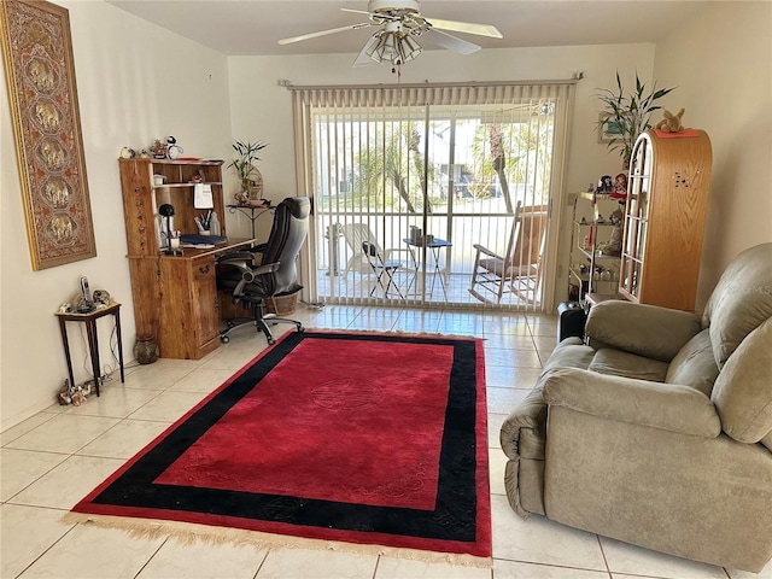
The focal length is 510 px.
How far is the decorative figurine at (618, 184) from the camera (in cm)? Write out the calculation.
Endpoints: (622, 172), (618, 199)
Physical size ≈ 19.3 cm
Apparent size = sqrt((622 - 618)^2 + (199 - 172)^2) = 27 px
Depth = focal length * physical size / apparent size = 510 * 19.3 / 27 = 364.6 cm
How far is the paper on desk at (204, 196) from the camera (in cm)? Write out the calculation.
Endpoints: (203, 183), (203, 209)
Physical size ≈ 22.5 cm
Apparent size = 209 - 183 = 26 px
Depth = focal length * physical size / apparent size = 510 * 22.5 / 26 = 441.3 cm
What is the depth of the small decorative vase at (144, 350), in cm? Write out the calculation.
Endpoints: (146, 335), (146, 365)
Physical size ≈ 22.1 cm
Apparent size = 365 - 335 = 30 px
Depth = focal length * physical size / apparent size = 510 * 22.1 / 30 = 375.7 cm
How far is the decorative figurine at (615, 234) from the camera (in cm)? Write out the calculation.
Endpoints: (621, 204), (609, 256)
Physical size ≈ 39.8 cm
Apparent size = sqrt((621 - 609)^2 + (256 - 204)^2) = 53 px
Depth = focal length * physical size / apparent size = 510 * 39.8 / 53 = 383.0 cm
